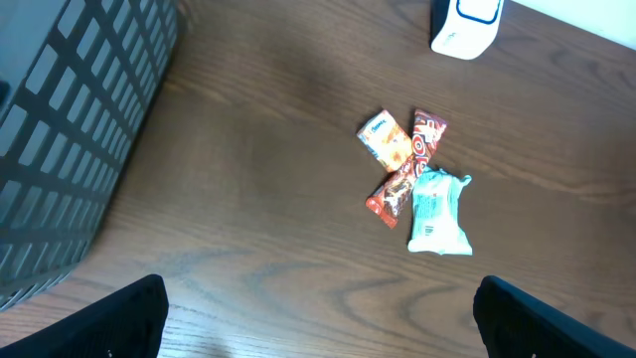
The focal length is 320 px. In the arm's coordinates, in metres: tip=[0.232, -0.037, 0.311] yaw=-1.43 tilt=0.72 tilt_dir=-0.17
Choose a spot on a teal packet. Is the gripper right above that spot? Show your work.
Teal packet: at (438, 237)
Spot straight below the gripper: (250, 261)
Gap right in the image ~ 0.258 m
Gap up in the image ~ 0.034 m
Image right, in the arm's axes = (cos(yaw), sin(yaw)) = (cos(-1.43), sin(-1.43)) = (0.140, -0.990)
Image up, in the arm's axes = (-sin(yaw), cos(yaw)) = (0.990, 0.140)
Move = gap right * image right + gap up * image up = 0.258 * (0.140, -0.990) + 0.034 * (0.990, 0.140) = (0.070, -0.251) m
Goal = tip + move = (0.232, -0.037) + (0.070, -0.251) = (0.302, -0.288) m
Length of the move = sqrt(0.070**2 + (-0.251)**2) = 0.261 m
Lined up (within 0.02 m)? 0.261 >= 0.02, so no
